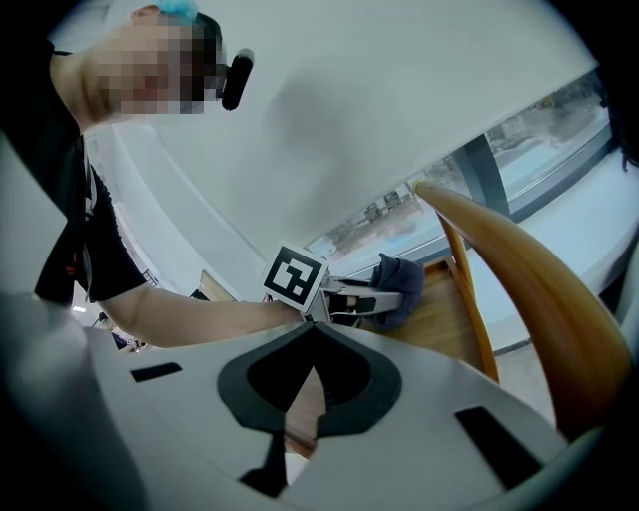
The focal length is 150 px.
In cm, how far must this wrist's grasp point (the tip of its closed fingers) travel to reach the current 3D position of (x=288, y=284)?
6.2

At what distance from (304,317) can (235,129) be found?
618 mm

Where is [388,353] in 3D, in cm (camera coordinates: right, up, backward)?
(3.6, -5.2, -6.2)

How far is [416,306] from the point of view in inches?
7.69

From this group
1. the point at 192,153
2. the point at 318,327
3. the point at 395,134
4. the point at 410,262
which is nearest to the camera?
the point at 318,327

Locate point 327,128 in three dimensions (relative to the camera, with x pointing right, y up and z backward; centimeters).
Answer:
(2.9, 31.4, -32.7)

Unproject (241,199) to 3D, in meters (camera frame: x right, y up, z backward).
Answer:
(-0.318, 0.213, -0.578)

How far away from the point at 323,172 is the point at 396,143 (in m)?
0.205

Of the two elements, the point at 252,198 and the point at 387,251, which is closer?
the point at 252,198

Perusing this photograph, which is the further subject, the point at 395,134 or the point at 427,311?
the point at 395,134

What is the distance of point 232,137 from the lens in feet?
1.399

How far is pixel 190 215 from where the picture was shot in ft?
1.921

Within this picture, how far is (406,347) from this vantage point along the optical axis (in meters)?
0.065

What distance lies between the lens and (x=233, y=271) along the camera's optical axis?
2.096ft

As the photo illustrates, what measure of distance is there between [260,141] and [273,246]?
0.420 meters

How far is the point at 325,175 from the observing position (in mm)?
402

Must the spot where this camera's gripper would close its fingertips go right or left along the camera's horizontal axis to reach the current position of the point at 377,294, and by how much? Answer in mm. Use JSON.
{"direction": "right", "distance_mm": 85}

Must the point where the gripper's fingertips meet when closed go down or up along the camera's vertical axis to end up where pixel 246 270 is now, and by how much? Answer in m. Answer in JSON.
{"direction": "down", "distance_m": 0.050}

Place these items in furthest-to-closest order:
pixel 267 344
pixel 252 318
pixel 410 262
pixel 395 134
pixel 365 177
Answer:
pixel 365 177, pixel 395 134, pixel 410 262, pixel 252 318, pixel 267 344

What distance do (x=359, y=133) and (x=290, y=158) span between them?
21.3 centimetres

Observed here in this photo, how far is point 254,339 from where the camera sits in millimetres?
74

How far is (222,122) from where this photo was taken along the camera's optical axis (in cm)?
40.0

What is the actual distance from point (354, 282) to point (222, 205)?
0.711 meters

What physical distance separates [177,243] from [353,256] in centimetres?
100.0

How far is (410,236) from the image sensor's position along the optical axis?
2.063ft

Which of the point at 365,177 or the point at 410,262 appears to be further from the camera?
the point at 365,177

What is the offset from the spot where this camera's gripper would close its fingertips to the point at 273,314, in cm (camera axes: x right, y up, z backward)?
(-4.7, -2.8, -6.7)
